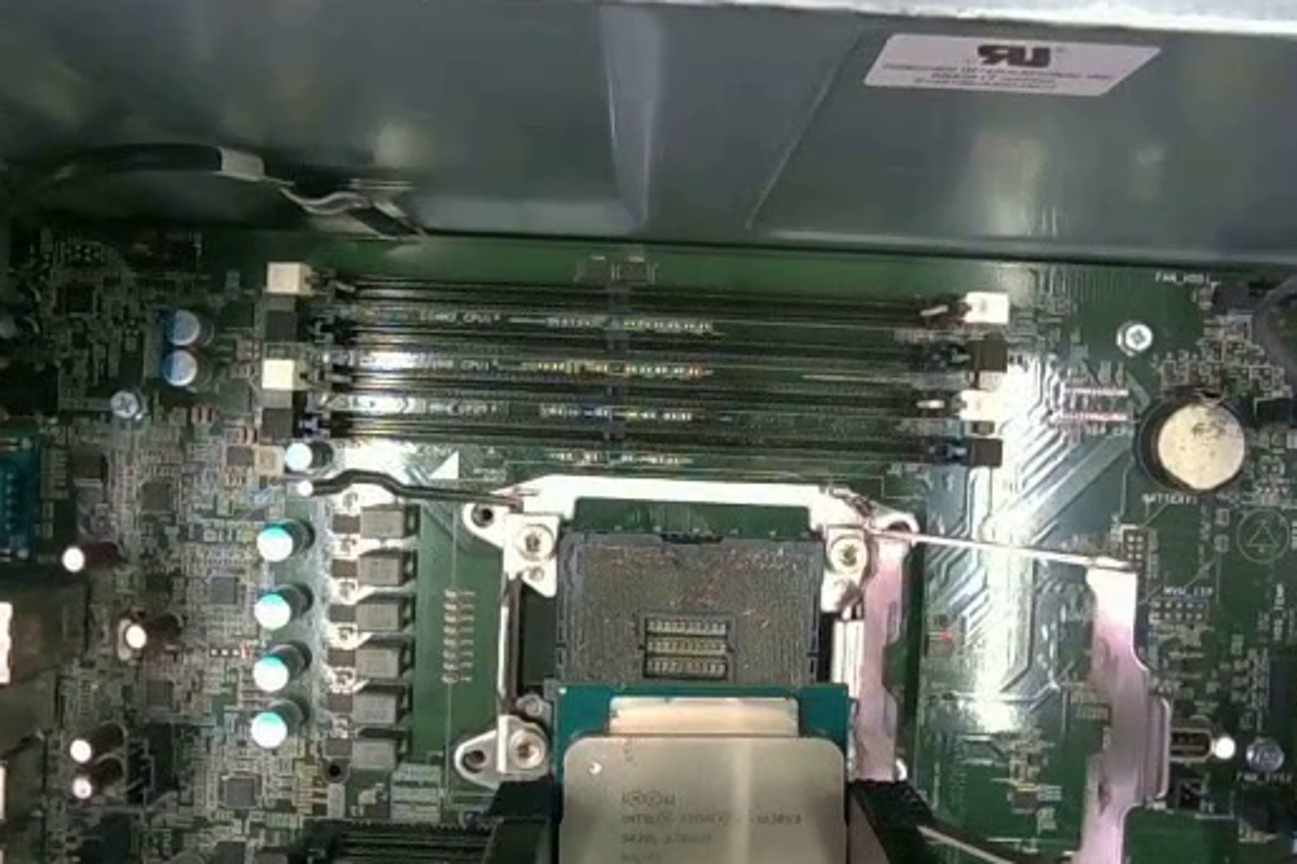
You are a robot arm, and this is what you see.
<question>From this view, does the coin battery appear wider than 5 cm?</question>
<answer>No</answer>
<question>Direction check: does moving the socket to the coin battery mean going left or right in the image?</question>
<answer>right</answer>
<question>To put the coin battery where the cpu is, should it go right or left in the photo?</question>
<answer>left</answer>
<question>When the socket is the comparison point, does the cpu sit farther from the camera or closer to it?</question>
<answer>closer</answer>
